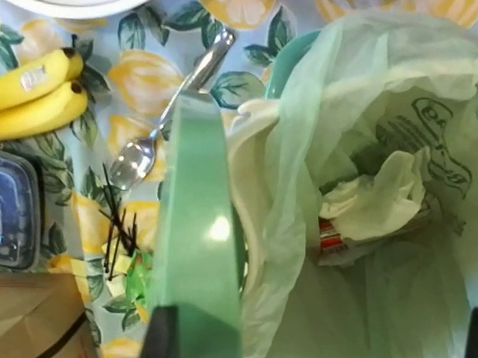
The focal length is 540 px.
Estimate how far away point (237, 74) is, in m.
0.536
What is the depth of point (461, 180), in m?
0.444
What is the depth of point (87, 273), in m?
0.674
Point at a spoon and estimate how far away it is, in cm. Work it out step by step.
Pixel: (130, 166)
Endpoints: (117, 187), (220, 31)
Span in pixels = sqrt((220 - 117)**2 + (187 - 31)**2) = 187 px
True span ~ 20.1 cm
Distance = focal length * true span / span in pixels = 540 * 20.1 / 187 = 58.0 cm
